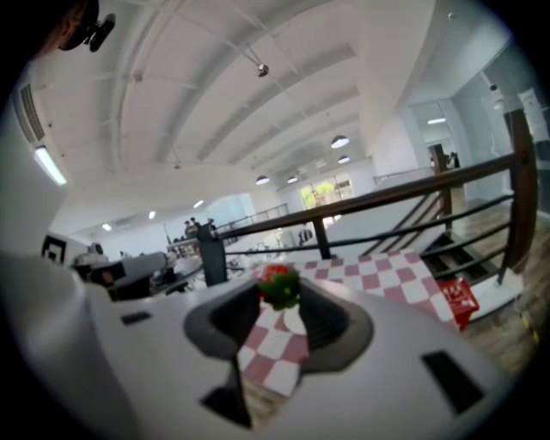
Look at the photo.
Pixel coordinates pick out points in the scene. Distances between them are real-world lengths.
The vector from the point at column 165, row 160 to the point at column 306, row 138 has a length of 5.39 meters.
For the point at column 228, row 126 versus the point at column 247, row 314, the deeper object is the point at column 228, row 126.
The point at column 276, row 226 and the point at column 233, row 111 sit about 3.81 meters from each other.
The camera is separated from the point at column 306, row 138 by 4.93 meters.
Along the camera's viewing axis, the point at column 276, row 226 is 0.85 meters out.
The real-world distance between the point at column 228, row 126 and the point at column 247, row 314 is approximately 4.62 meters.
The point at column 233, row 111 lies at roughly 2.89 meters from the camera.
The point at column 165, row 160 sits 3.28 meters from the camera.
